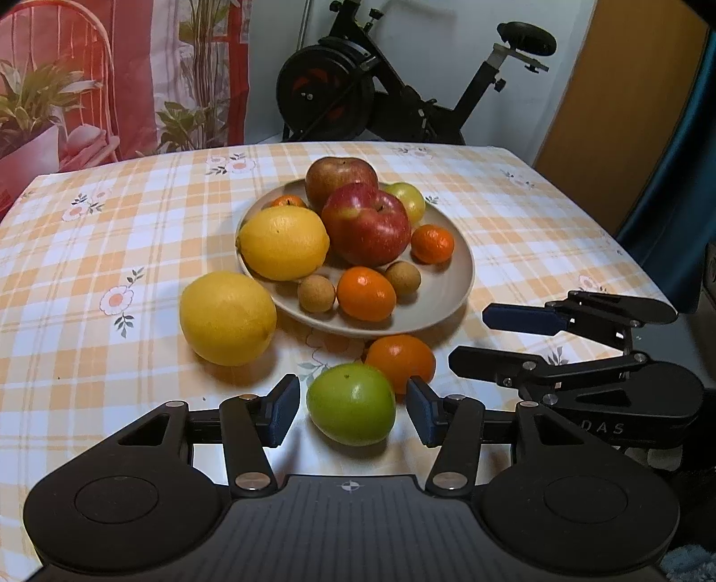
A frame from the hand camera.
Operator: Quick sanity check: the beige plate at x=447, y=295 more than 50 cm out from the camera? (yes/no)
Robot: no
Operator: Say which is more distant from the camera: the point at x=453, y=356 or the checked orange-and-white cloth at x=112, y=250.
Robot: checked orange-and-white cloth at x=112, y=250
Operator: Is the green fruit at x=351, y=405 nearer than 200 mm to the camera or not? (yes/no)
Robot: yes
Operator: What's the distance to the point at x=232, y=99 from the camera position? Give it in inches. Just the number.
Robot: 31.5
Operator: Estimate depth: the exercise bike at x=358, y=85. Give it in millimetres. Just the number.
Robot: 1098
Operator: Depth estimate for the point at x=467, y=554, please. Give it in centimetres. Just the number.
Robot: 4.0
